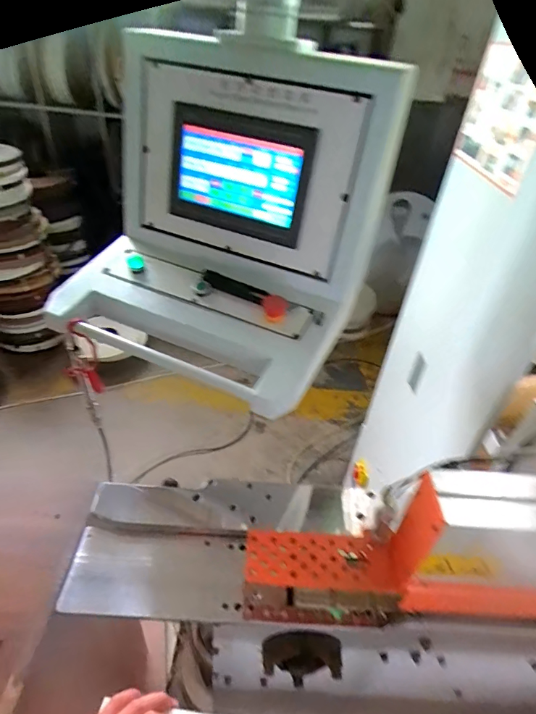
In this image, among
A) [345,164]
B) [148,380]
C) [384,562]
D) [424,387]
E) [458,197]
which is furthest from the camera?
[148,380]

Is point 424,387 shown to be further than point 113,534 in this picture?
Yes

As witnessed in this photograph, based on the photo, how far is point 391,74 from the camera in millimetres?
624

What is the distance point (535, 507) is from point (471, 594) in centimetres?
17.4

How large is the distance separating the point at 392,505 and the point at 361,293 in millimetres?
2162

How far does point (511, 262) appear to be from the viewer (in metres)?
0.743

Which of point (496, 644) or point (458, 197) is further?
point (458, 197)

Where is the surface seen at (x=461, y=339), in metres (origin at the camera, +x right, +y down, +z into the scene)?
(0.395, -0.036, 0.873)

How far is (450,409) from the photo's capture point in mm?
887

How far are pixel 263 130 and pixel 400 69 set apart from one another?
8.72 inches

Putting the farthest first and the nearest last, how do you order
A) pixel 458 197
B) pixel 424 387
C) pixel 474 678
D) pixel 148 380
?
pixel 148 380
pixel 424 387
pixel 458 197
pixel 474 678

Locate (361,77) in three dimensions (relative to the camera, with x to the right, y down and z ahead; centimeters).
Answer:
(13.7, -41.1, 63.0)

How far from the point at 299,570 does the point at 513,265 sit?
615 millimetres

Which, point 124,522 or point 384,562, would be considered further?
point 124,522

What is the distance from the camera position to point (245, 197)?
0.777 m

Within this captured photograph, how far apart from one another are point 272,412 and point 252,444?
1485mm

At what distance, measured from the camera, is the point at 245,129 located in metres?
0.702

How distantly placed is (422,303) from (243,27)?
2.232 ft

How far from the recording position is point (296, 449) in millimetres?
2060

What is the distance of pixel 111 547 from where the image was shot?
708 millimetres

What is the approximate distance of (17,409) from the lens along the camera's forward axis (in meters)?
2.194

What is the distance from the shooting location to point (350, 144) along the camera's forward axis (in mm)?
679

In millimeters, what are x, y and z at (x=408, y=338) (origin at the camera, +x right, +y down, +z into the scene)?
(364, -48, 1113)
